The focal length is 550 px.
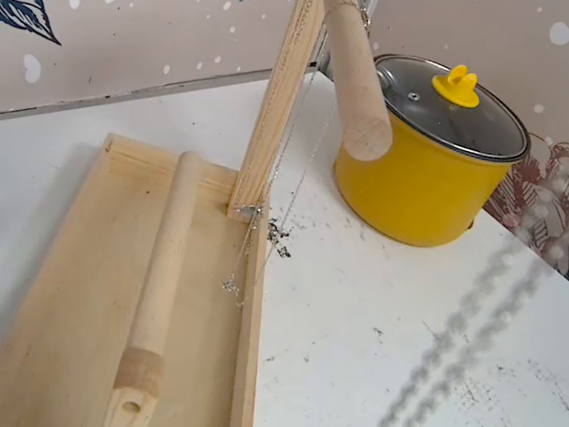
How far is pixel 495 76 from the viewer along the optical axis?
2.234 feet

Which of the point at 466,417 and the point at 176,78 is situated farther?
the point at 176,78

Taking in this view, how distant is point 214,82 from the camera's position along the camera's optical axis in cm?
71.5

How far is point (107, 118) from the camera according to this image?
555 millimetres

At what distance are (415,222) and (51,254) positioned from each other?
0.332 m

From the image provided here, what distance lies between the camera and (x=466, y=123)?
0.514 metres

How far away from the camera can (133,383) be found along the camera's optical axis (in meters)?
0.201

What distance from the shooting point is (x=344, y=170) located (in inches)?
22.86

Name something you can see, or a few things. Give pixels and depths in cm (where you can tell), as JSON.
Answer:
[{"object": "thin chain", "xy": [242, 276]}, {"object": "yellow pot", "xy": [417, 194], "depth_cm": 52.4}, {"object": "wooden stand", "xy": [34, 364], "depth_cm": 35.3}]

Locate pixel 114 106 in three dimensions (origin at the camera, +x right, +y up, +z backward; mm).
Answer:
(-180, 108, -573)

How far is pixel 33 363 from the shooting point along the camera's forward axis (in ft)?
1.161

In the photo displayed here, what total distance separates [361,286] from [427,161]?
0.395ft

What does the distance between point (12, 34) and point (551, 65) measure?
0.574m

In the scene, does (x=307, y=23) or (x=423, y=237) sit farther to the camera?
(x=423, y=237)

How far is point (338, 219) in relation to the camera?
56.5 cm

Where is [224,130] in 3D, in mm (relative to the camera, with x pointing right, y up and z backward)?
(-67, 88, -608)

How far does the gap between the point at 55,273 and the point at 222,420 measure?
0.497 feet

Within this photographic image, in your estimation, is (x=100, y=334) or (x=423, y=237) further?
(x=423, y=237)
